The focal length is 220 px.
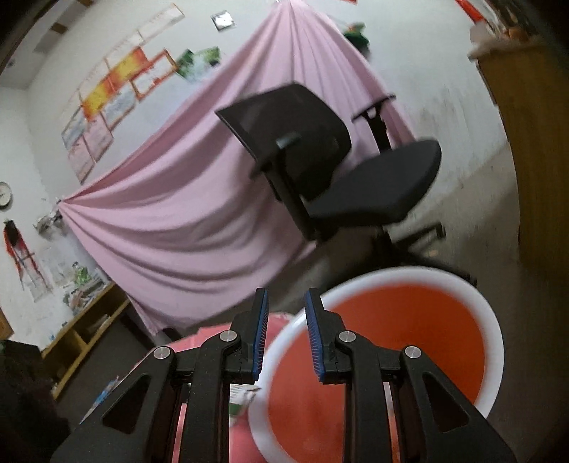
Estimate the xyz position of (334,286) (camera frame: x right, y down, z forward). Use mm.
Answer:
(280, 259, 1123)

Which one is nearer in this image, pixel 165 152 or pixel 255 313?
pixel 255 313

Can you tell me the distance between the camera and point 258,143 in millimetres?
674

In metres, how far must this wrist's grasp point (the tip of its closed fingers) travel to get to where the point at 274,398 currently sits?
0.176

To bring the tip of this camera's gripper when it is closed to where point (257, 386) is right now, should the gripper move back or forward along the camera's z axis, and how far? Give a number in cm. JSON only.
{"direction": "forward", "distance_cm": 8.9}

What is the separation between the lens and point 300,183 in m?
0.810

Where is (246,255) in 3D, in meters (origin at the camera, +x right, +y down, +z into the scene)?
(-0.170, 0.088, 1.033)

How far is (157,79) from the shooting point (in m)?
0.802

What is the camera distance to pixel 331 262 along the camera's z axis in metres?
1.151

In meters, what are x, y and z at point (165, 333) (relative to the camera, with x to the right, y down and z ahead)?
(-0.760, 0.622, 1.178)

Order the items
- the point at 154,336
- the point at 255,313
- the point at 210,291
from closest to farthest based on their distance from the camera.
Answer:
the point at 255,313
the point at 210,291
the point at 154,336

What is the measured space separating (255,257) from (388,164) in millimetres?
714

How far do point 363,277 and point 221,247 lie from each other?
2.727 feet

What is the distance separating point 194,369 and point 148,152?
44.57 inches

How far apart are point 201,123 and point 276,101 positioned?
36.8cm

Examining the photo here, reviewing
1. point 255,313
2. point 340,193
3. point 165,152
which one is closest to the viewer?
point 255,313

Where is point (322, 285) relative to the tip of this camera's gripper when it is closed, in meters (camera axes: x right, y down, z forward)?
(0.219, 0.227, 1.050)

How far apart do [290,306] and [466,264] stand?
935 mm

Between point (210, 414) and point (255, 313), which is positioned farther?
point (255, 313)

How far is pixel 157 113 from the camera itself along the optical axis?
34.04 inches

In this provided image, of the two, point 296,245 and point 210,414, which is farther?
point 296,245

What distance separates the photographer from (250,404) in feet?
0.641

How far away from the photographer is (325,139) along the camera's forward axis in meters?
0.829

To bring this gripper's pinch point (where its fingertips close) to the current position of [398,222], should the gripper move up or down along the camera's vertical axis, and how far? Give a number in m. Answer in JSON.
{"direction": "up", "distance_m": 0.069}

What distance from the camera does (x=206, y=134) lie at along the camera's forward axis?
2.875 ft

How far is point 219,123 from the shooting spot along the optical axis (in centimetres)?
86.7

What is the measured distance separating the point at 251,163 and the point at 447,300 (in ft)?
2.943
